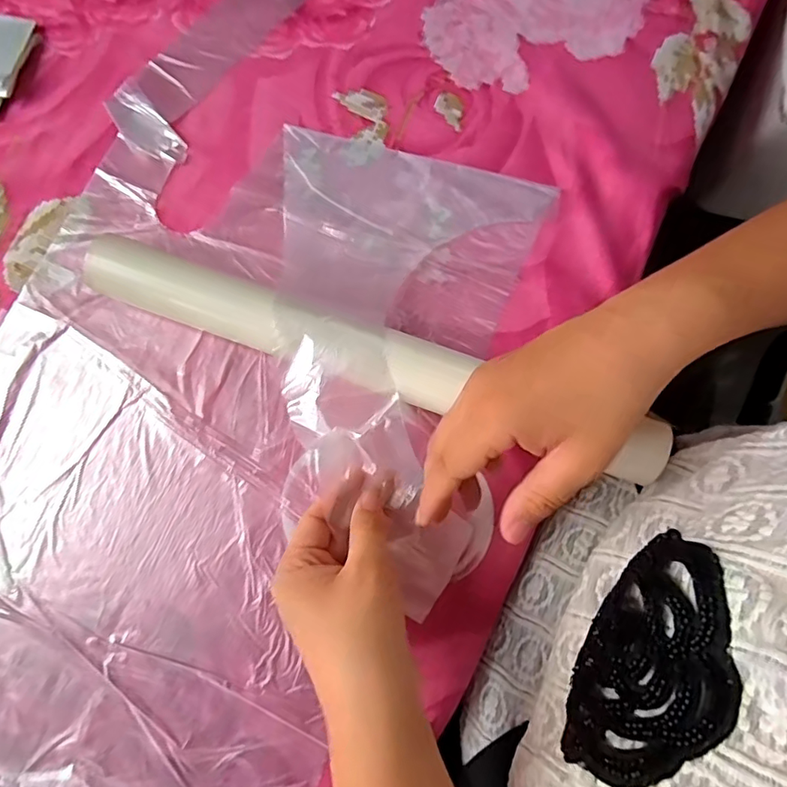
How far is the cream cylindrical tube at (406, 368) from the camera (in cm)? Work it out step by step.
Edges: (83, 259), (667, 459)
Real span ~ 38.0 cm
Apparent span = sqrt((667 - 83)**2 + (459 - 259)**2) = 617 px
Focal length ~ 510 px
Depth = focal length * real span / apparent span = 510 * 38.0 / 617 = 31.4 cm
